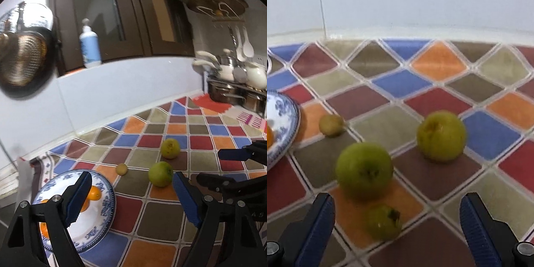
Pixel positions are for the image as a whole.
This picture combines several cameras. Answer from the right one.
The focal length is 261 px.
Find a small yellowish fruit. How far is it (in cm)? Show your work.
Pixel: (331, 125)
Endpoints: (318, 125), (346, 125)
Span in pixels = 346 - 318 = 28 px
Physical span ≈ 3.2 cm
Depth = focal length * physical span / span in pixels = 261 * 3.2 / 28 = 29.8 cm
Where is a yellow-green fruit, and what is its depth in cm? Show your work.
Pixel: (441, 135)
Endpoints: (441, 110), (441, 162)
Span in pixels = 162 - 110 = 52 px
Physical span ≈ 4.9 cm
Depth = focal length * physical span / span in pixels = 261 * 4.9 / 52 = 24.6 cm
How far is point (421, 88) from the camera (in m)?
0.370
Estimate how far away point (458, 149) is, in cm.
24.0
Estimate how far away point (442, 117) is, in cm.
23.9
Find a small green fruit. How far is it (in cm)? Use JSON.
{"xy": [384, 222], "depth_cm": 18.2}
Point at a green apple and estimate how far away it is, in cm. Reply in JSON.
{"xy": [364, 170], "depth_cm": 20.4}
